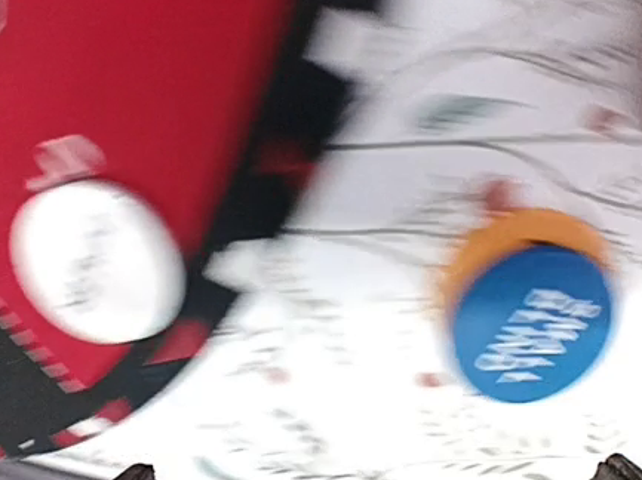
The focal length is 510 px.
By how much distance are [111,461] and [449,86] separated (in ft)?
0.572

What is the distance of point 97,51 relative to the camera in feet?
0.342

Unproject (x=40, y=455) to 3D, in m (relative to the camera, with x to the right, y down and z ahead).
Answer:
(-0.117, 0.088, 0.174)

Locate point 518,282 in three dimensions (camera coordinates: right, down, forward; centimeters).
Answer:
(4.6, 1.0, 11.2)

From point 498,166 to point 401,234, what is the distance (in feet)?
0.092

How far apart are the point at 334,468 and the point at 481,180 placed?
10.7cm

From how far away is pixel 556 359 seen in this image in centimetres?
12.0

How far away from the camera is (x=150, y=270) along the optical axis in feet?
0.412

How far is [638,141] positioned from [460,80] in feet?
0.152

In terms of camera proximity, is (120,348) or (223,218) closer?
(223,218)

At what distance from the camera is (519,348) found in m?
0.119

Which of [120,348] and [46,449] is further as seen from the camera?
[46,449]

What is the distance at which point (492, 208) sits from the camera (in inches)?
4.43

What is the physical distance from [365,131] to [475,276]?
0.042 m

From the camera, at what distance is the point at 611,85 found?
3.80 inches

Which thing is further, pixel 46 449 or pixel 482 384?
pixel 46 449

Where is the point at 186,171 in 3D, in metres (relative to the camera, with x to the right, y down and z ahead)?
(-0.032, -0.016, 0.115)

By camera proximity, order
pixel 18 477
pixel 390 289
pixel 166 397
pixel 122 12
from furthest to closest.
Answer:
pixel 18 477 > pixel 166 397 > pixel 390 289 > pixel 122 12

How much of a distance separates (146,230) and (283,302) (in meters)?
0.040

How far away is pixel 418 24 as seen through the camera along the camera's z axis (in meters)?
0.097

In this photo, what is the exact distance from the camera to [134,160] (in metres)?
0.115

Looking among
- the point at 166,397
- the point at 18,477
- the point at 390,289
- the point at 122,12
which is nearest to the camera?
the point at 122,12

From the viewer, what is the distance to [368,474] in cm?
15.7
